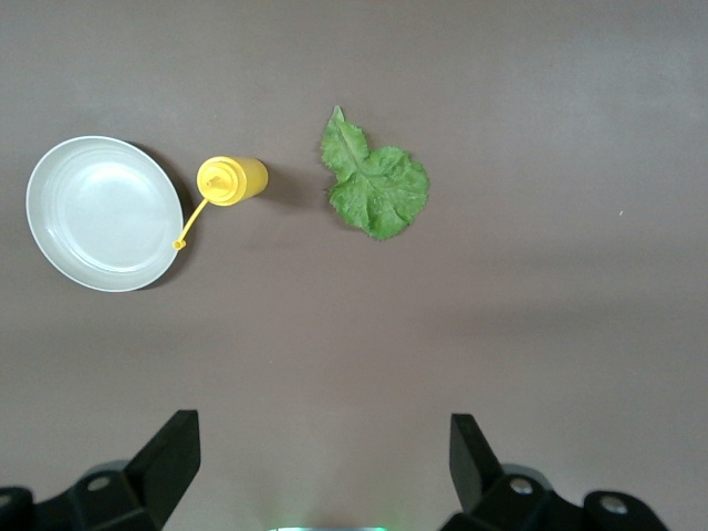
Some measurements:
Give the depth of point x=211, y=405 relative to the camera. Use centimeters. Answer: 63
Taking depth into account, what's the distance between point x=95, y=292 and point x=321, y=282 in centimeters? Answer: 32
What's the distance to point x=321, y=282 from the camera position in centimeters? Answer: 58
